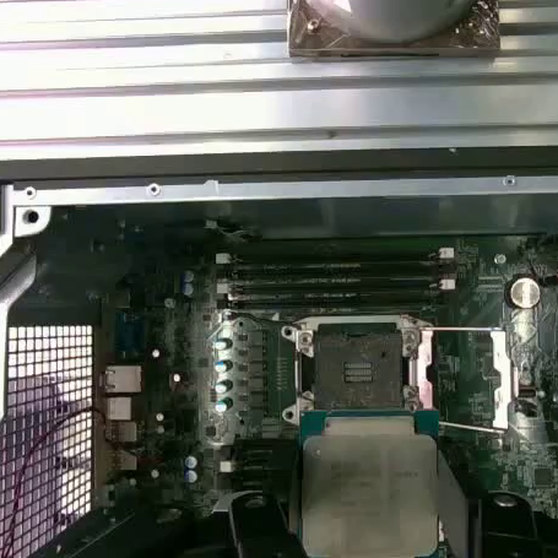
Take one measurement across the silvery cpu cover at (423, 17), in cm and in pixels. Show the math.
True size ~ 15.5 cm
Edges: (290, 17), (498, 17)
Apparent size = 498 - 290 = 208 px
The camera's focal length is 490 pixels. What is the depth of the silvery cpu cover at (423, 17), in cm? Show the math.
Distance = focal length * true size / apparent size = 490 * 15.5 / 208 = 36.5 cm
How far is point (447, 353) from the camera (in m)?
0.33
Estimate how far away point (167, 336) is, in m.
0.33
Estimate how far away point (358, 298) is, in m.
0.33
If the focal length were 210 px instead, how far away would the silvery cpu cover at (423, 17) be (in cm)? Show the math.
Distance = focal length * true size / apparent size = 210 * 15.5 / 208 = 15.6 cm
